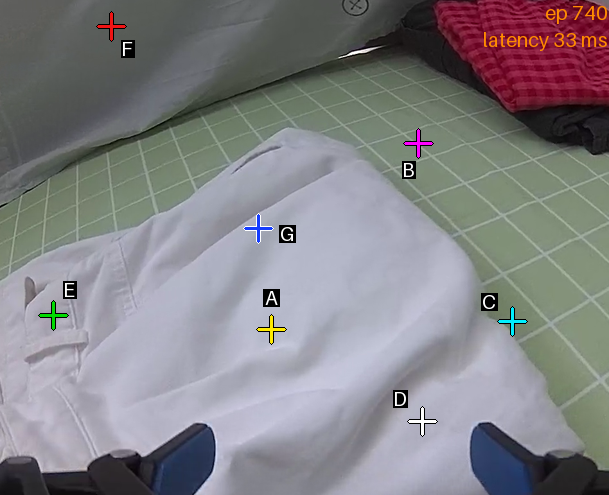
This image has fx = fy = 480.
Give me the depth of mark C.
26.2 centimetres.
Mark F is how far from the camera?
42.5 centimetres.
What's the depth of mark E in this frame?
28.2 centimetres.
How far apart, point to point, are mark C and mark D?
12.3 centimetres.
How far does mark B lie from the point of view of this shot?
41.8 centimetres.
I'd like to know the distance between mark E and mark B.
32.8 centimetres.
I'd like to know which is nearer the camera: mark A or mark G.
Mark A.
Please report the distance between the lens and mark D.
17.0 centimetres.
